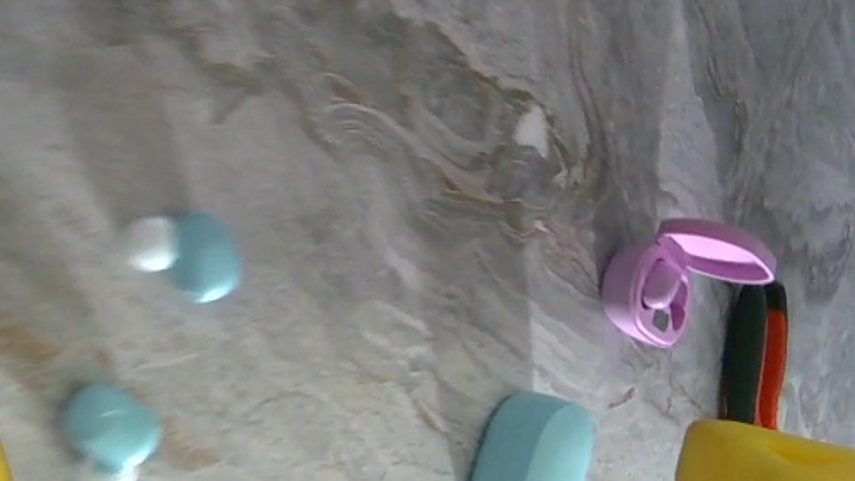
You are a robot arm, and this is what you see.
Is the separation between the pink charging case @ [645, 283] and the tool tip below 7 inches? (yes/no)
Answer:
No.
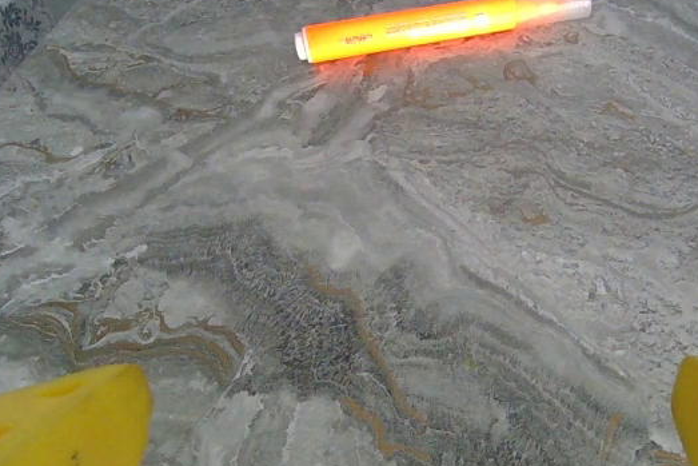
Is the separation between the orange marker @ [383, 32] and the tool tip below 5.3 inches? (yes/no)
Answer:
No.
